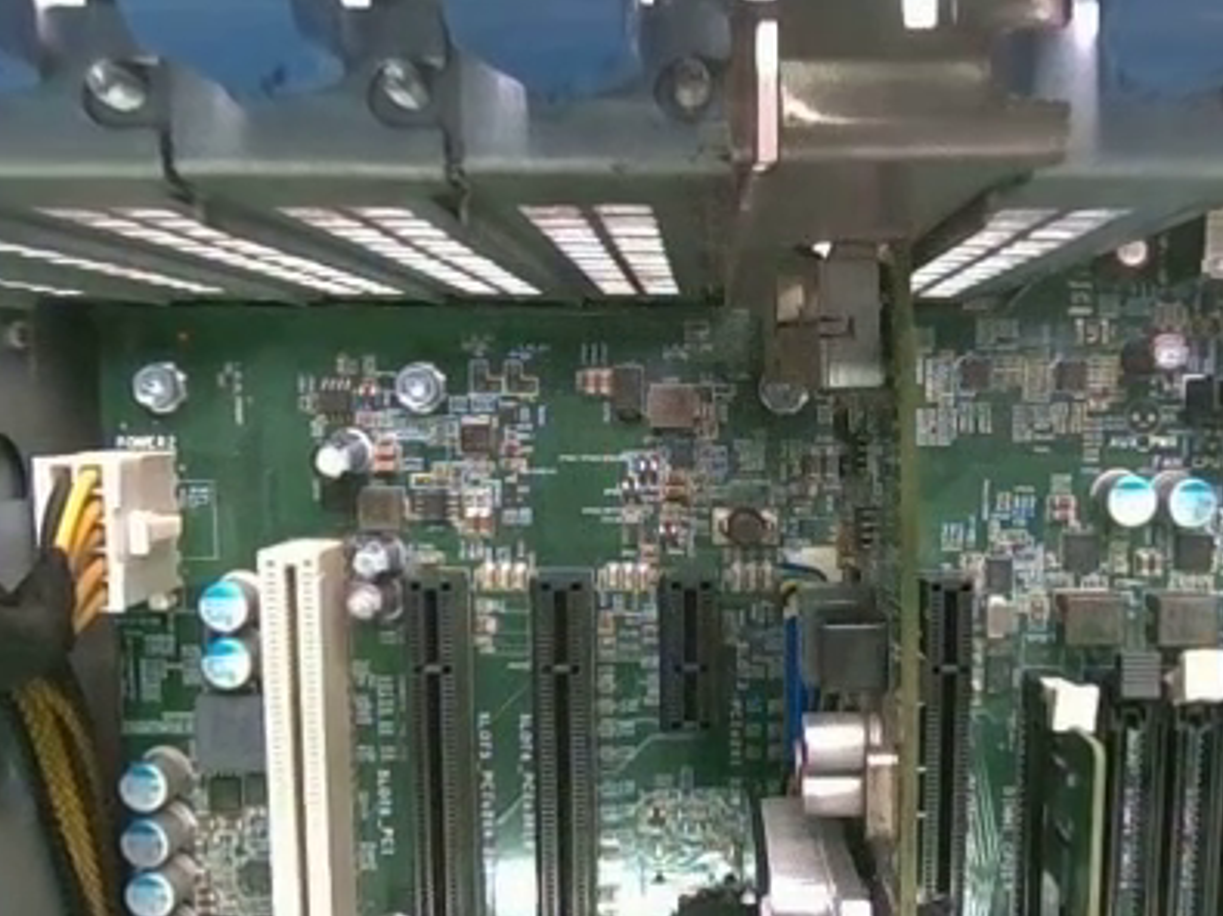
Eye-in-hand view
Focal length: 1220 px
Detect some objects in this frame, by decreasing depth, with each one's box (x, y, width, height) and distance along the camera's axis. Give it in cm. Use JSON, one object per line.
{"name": "blue capacitor", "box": [118, 802, 77, 68], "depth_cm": 19.6}
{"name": "blue capacitor", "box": [118, 746, 77, 68], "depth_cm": 19.6}
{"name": "black PCIe slot", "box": [656, 569, 69, 164], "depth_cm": 19.6}
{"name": "blue capacitor", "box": [1155, 470, 65, 62], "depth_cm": 19.5}
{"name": "blue capacitor", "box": [201, 637, 56, 56], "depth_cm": 19.3}
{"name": "blue capacitor", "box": [195, 569, 65, 65], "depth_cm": 19.1}
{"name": "white power connector", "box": [31, 449, 152, 164], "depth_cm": 18.1}

